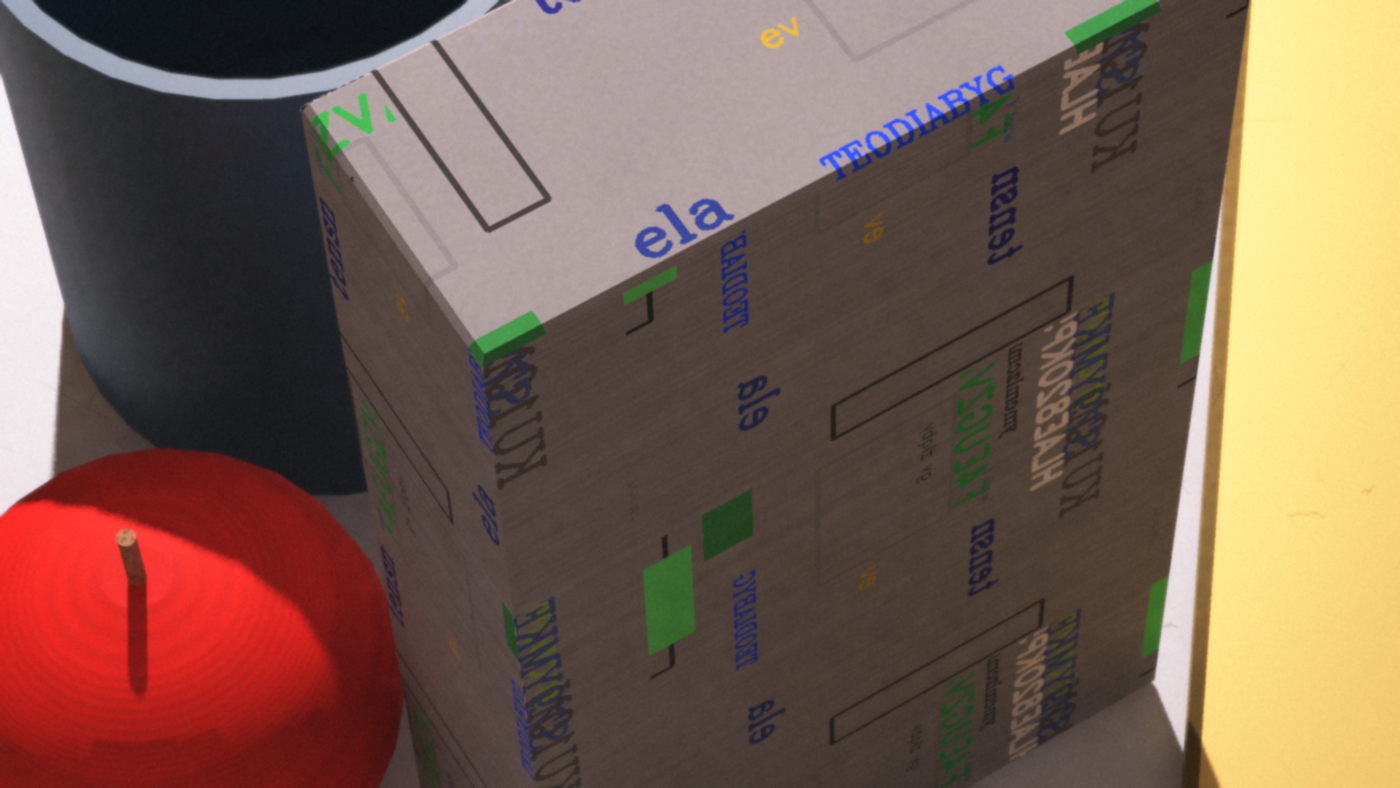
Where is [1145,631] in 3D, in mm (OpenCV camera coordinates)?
(61, 32, 586)

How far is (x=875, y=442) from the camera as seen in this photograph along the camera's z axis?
49.8 centimetres

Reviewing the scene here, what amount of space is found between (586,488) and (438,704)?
88mm

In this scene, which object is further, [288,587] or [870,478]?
[288,587]

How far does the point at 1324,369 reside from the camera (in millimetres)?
614

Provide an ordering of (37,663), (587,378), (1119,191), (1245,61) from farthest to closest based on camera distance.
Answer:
(1245,61)
(37,663)
(1119,191)
(587,378)

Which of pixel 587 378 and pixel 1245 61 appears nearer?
pixel 587 378

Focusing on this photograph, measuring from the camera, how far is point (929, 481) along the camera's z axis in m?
0.514

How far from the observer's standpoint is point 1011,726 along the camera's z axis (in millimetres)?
585

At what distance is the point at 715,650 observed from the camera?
1.696 feet

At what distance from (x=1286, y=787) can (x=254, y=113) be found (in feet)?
0.544

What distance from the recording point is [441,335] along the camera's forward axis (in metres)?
0.447

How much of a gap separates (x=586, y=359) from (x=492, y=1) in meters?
0.109

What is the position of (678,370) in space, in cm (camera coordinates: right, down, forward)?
(-0.2, -0.3, 46.0)

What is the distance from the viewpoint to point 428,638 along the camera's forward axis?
534mm

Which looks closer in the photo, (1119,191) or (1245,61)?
(1119,191)

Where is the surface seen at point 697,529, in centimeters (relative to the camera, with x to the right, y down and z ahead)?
(0.0, 1.5, 49.0)

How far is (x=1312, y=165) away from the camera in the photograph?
2.076ft

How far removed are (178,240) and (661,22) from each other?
129 mm

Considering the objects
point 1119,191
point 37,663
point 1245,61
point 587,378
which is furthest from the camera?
point 1245,61

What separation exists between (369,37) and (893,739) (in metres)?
0.155

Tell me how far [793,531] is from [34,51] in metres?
0.121

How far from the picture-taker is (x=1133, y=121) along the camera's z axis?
1.555 feet
